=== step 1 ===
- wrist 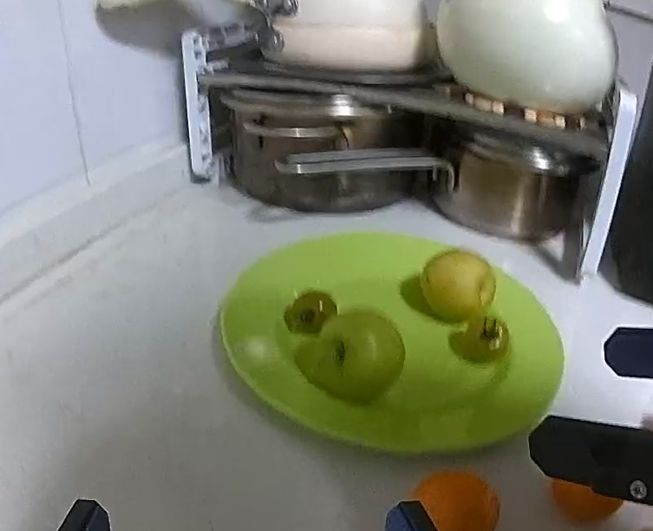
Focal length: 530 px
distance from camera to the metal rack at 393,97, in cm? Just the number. 42.2
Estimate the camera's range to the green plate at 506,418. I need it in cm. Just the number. 26.7
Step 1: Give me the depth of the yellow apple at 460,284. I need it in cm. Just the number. 33.8
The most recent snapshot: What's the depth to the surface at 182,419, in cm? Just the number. 27.6
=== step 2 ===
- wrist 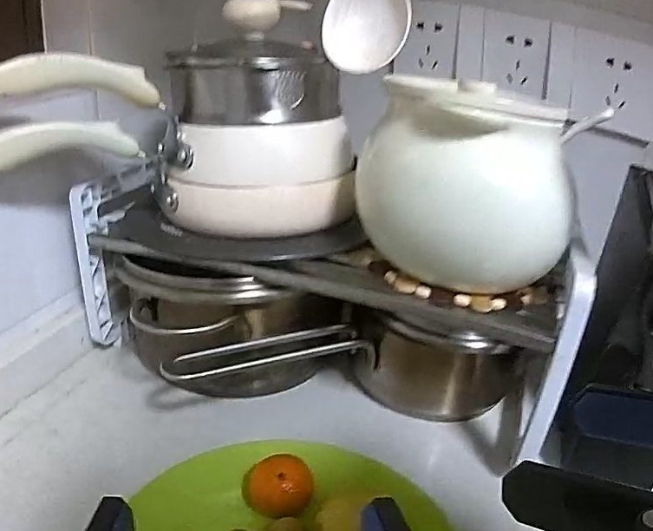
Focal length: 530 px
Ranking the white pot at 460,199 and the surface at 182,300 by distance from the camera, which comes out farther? surface at 182,300
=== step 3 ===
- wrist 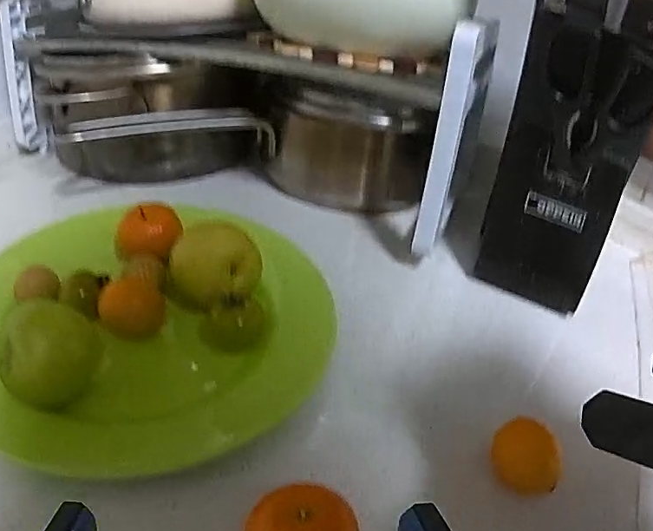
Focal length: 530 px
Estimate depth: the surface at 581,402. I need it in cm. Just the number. 28.6
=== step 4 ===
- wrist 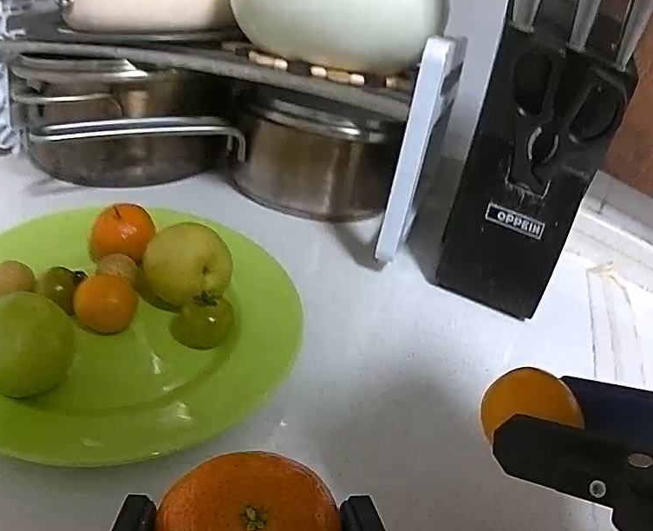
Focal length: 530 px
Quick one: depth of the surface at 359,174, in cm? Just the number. 42.1
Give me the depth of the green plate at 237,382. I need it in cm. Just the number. 24.9
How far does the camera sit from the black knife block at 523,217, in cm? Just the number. 35.3
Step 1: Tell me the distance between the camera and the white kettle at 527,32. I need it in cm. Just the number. 35.3
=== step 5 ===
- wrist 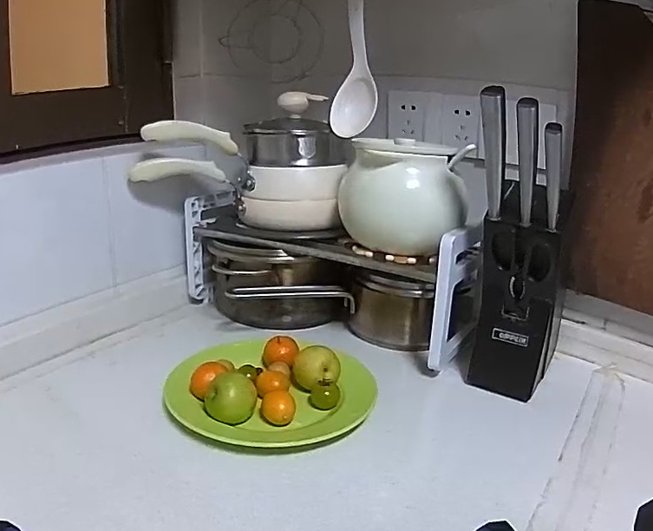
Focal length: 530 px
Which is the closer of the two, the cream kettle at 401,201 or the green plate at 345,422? green plate
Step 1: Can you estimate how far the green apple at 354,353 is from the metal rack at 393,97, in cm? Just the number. 24.3
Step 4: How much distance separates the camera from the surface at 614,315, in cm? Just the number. 42.9
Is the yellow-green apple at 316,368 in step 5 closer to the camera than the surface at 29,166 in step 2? no
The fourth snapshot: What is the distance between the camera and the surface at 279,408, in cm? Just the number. 26.0
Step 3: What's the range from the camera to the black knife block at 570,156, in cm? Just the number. 31.2
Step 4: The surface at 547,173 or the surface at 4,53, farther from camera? surface at 4,53
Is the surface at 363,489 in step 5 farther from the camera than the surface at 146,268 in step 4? yes
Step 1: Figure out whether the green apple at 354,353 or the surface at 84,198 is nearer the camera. green apple at 354,353
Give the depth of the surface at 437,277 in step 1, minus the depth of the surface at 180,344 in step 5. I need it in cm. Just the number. -32.3
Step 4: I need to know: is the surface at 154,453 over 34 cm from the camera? no
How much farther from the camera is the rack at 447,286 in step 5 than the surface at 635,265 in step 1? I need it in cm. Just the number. 16.0
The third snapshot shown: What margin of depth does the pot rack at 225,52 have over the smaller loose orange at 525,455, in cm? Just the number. 12.3
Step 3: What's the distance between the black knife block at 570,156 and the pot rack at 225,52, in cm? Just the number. 23.2
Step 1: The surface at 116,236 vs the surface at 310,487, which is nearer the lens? surface at 310,487
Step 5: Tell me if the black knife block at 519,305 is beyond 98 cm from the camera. no
